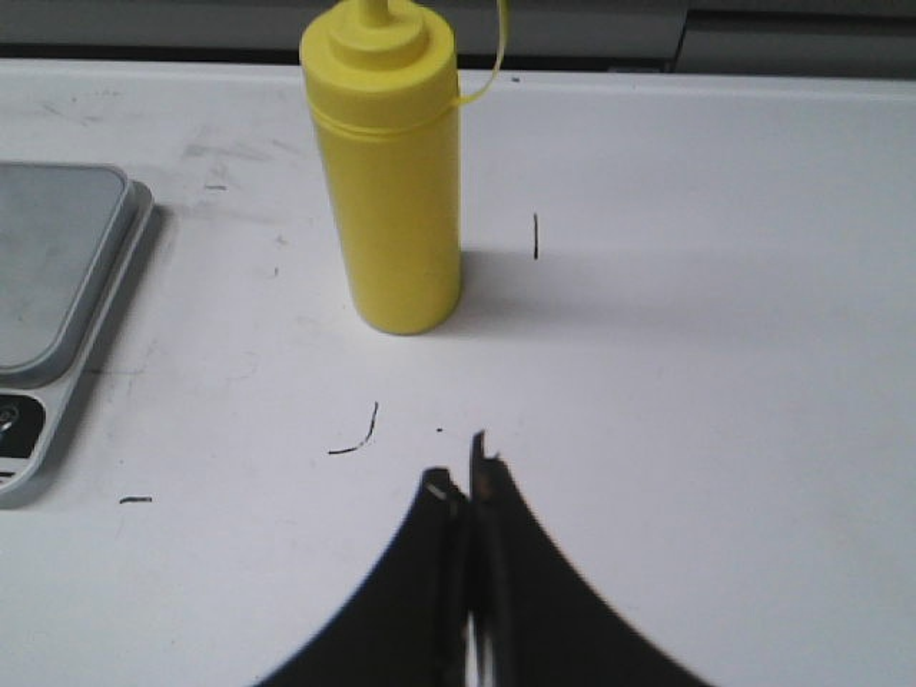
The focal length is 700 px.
Would a 10cm advance of the TCP along its approach vector fall short of the seasoning at column 390, row 188?
Yep.
how do i move the hand so it points straight at the seasoning at column 390, row 188, left/right and up/down
Left 3.1cm / up 2.2cm.
